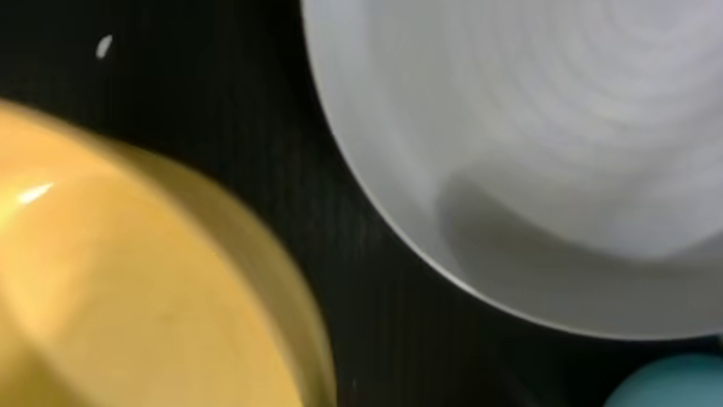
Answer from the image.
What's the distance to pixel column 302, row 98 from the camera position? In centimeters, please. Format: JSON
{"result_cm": 16.8}
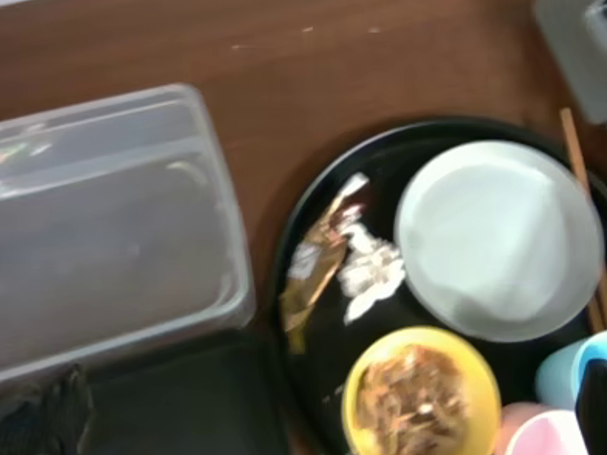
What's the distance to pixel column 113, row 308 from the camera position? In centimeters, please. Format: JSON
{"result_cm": 45.3}
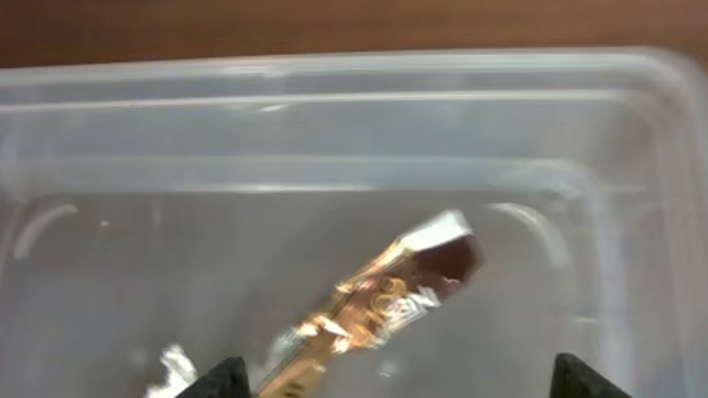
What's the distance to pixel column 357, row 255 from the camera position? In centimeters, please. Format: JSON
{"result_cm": 23.4}
